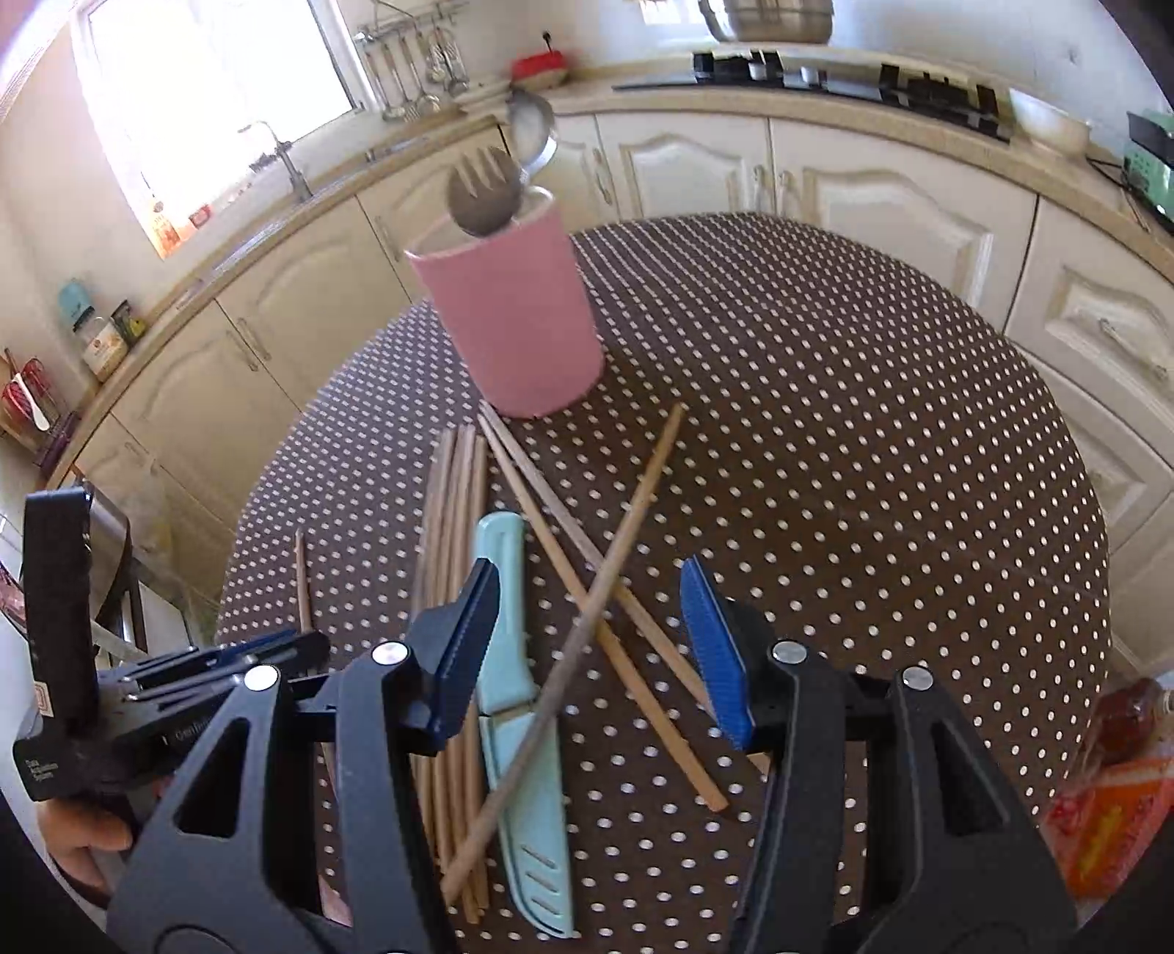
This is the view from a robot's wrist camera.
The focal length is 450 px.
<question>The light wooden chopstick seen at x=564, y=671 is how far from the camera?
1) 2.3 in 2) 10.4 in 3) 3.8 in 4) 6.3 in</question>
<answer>4</answer>
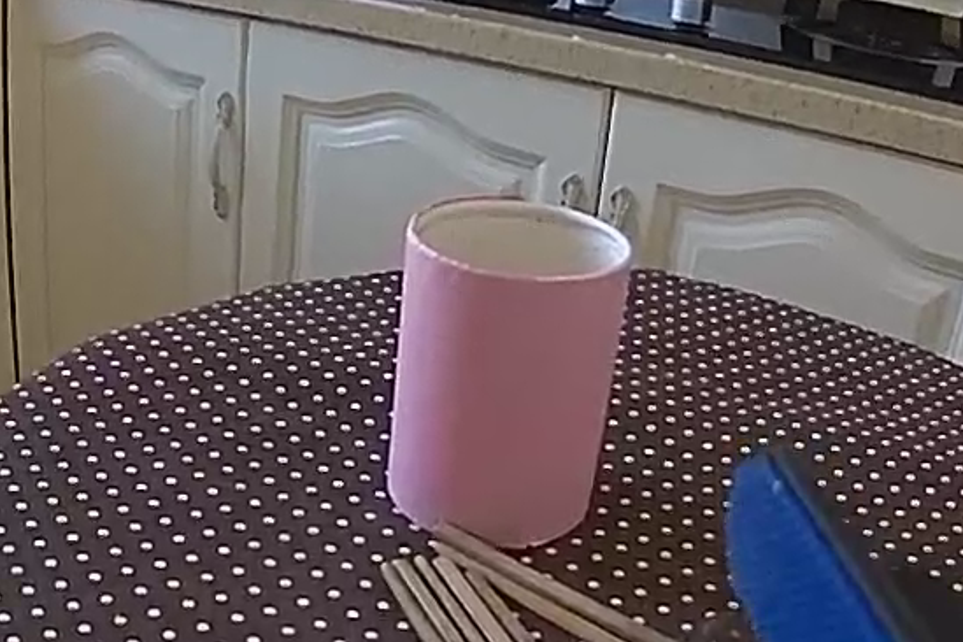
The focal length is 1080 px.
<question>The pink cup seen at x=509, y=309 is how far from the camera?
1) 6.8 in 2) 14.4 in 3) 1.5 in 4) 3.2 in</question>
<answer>2</answer>
